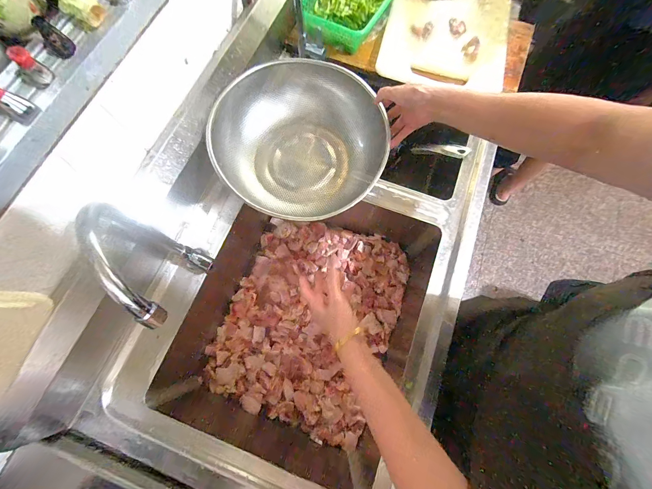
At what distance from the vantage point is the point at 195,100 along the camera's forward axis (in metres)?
0.516

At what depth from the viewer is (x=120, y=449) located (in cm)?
45.9

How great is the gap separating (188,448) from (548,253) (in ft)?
5.495

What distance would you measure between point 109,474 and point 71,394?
0.141 m

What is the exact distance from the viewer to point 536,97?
1.197 ft

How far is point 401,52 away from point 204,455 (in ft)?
3.035

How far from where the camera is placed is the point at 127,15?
37.8cm

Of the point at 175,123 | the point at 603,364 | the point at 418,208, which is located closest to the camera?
the point at 603,364

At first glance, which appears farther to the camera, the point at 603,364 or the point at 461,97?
the point at 461,97

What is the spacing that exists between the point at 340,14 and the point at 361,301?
69.9 cm

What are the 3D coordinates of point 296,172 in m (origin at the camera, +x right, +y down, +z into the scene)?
(-0.063, -0.156, 0.603)

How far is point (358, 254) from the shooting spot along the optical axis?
759 millimetres

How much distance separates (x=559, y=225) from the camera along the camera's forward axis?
4.612ft

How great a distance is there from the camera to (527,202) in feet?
4.660

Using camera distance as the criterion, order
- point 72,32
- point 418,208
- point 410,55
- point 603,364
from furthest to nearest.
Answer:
point 410,55 → point 418,208 → point 72,32 → point 603,364

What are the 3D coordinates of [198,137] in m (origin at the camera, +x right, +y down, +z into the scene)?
(-0.237, -0.199, 0.517)

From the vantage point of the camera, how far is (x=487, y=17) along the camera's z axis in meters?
0.718

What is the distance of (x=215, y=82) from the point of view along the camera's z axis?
54.5cm

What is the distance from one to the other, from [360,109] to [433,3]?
0.390 metres

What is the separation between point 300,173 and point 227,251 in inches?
12.96

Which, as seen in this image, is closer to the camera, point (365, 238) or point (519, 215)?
point (365, 238)

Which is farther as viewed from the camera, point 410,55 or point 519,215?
point 519,215

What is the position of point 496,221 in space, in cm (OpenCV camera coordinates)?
(87.8, -11.7, 142.8)
